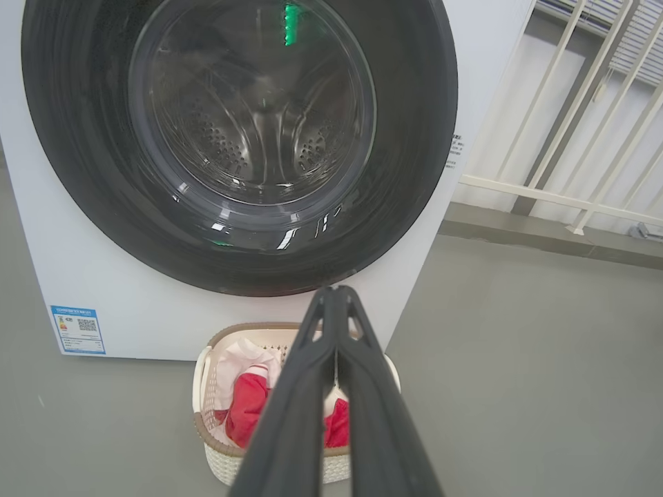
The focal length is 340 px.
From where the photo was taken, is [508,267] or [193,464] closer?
[193,464]

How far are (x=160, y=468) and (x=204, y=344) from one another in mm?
203

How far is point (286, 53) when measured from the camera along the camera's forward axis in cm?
42.3

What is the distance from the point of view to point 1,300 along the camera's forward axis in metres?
0.69

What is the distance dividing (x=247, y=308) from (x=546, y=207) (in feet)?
6.11

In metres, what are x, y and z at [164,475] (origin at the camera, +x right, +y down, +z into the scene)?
(-0.252, 0.342, 0.477)

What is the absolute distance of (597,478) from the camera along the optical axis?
61.6 cm

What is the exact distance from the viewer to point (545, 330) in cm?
103.4

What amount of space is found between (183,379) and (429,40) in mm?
667

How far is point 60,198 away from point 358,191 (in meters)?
0.41

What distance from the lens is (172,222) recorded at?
464 mm

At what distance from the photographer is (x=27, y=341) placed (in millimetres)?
618

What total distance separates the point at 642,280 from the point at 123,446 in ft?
7.21

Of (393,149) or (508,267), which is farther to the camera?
(508,267)

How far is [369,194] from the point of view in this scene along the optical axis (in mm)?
482

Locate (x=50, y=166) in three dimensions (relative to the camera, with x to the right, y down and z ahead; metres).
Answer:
(-0.358, -0.105, 0.423)

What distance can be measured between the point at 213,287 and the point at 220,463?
0.24m

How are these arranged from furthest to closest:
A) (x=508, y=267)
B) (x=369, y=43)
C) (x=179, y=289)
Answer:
(x=508, y=267) → (x=179, y=289) → (x=369, y=43)

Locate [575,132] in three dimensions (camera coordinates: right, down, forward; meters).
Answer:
(1.213, -0.579, 1.636)

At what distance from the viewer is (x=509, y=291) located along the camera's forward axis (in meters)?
1.21

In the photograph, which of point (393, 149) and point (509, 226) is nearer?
point (393, 149)

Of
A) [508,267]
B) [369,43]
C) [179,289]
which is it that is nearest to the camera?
[369,43]

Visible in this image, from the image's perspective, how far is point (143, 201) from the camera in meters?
0.44
